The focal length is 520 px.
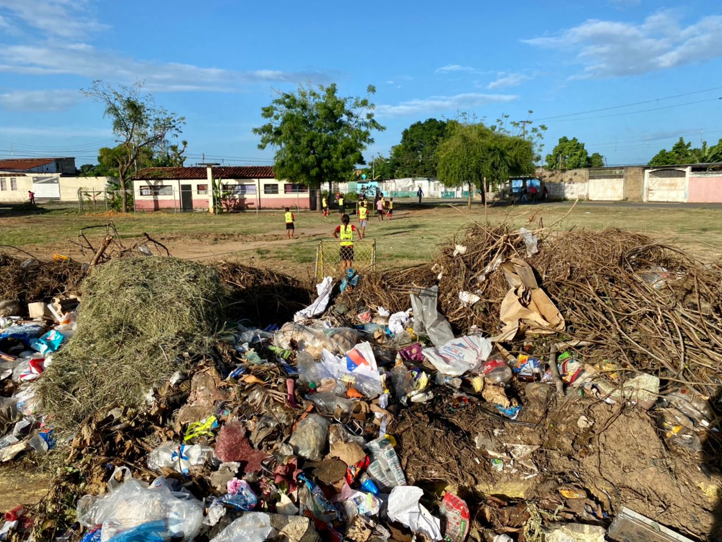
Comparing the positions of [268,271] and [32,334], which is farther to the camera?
[268,271]

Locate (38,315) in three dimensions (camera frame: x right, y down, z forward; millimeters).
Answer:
(-3619, 497, 5783)

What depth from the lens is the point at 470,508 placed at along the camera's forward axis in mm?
3248

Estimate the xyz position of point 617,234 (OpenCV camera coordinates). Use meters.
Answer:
(2.72, -0.39, 5.46)

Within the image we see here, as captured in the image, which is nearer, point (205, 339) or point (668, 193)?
point (205, 339)

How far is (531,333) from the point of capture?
192 inches

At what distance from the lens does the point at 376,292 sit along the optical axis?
622cm

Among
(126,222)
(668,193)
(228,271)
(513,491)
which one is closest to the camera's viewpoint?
(513,491)

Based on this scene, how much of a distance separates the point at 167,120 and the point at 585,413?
33713 millimetres

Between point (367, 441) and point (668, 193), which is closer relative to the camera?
point (367, 441)

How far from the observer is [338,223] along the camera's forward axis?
69.6 ft

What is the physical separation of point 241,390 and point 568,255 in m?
3.41

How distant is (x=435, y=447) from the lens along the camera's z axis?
11.7 feet

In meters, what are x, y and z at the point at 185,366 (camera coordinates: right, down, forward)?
(-1.42, 0.78, 4.18)

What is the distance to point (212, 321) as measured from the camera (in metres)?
4.74

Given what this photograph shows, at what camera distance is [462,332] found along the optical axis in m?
5.42

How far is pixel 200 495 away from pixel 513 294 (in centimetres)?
330

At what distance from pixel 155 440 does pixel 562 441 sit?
290 centimetres

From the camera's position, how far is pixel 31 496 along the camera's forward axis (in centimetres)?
337

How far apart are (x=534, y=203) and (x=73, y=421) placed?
119 feet

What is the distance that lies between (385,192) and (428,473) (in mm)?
48895

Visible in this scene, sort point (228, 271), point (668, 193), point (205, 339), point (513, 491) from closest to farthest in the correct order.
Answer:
1. point (513, 491)
2. point (205, 339)
3. point (228, 271)
4. point (668, 193)

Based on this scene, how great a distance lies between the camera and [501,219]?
59.1ft
